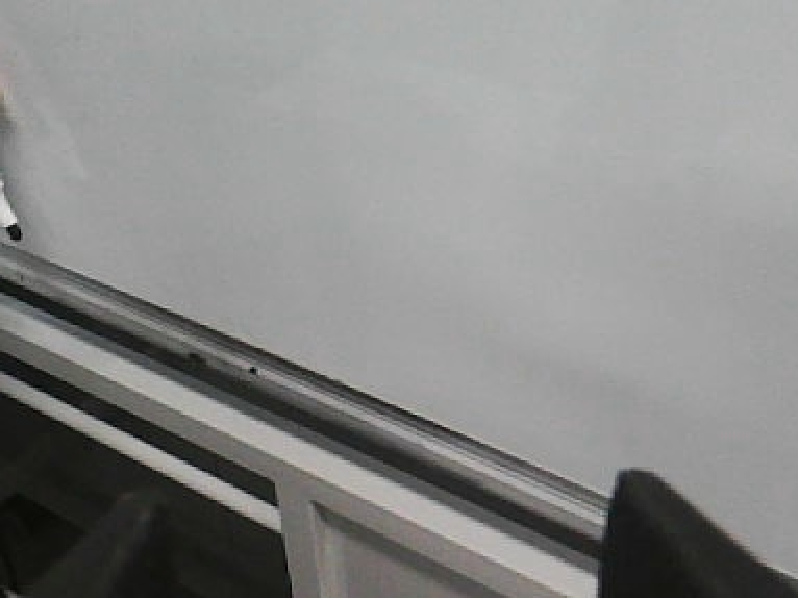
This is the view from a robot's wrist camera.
Side offset from my fingertips to the whiteboard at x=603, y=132? In cm, please. Roughly is fine. Digits only. Use signs: + is right.
+6

